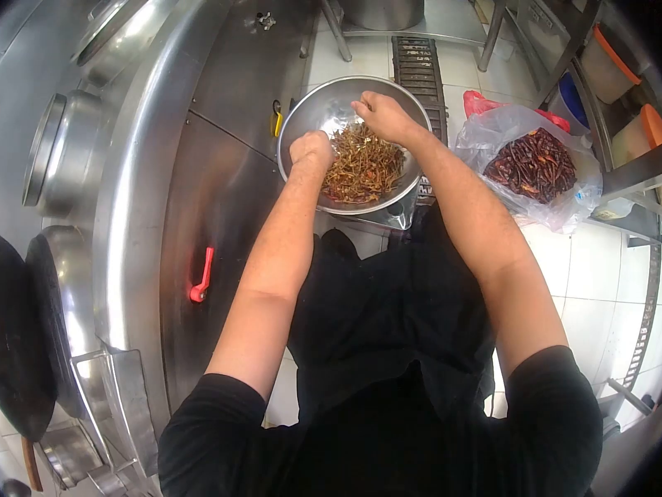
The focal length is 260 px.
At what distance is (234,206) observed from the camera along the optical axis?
1.496 ft

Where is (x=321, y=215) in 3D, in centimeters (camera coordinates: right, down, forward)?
(-3.4, -12.0, 92.5)

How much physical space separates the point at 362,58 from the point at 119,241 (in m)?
1.175

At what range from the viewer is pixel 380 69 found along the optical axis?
2.969 feet

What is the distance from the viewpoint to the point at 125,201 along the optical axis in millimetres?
223

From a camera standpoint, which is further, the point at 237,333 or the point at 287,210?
the point at 287,210

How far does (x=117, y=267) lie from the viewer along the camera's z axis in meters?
0.220

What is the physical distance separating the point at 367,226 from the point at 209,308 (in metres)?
0.616

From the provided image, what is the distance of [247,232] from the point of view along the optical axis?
0.500m

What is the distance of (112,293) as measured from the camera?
0.218m

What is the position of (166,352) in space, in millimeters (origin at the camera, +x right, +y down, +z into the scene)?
(-252, 162, 310)

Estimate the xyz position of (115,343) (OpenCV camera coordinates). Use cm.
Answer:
(-26.9, 12.1, 21.8)

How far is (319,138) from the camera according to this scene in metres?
0.473

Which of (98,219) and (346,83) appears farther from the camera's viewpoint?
(346,83)

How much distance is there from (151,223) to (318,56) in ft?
3.806

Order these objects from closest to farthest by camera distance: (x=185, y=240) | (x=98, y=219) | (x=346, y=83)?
(x=98, y=219) → (x=185, y=240) → (x=346, y=83)

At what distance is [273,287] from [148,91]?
1.084ft

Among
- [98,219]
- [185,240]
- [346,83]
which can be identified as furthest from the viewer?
[346,83]

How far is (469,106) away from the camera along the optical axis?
46.7 centimetres

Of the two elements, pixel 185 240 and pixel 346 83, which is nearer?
pixel 185 240

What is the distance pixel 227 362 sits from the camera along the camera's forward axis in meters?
0.256

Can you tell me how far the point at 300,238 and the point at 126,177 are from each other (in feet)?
0.885

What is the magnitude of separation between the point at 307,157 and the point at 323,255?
7.69 inches
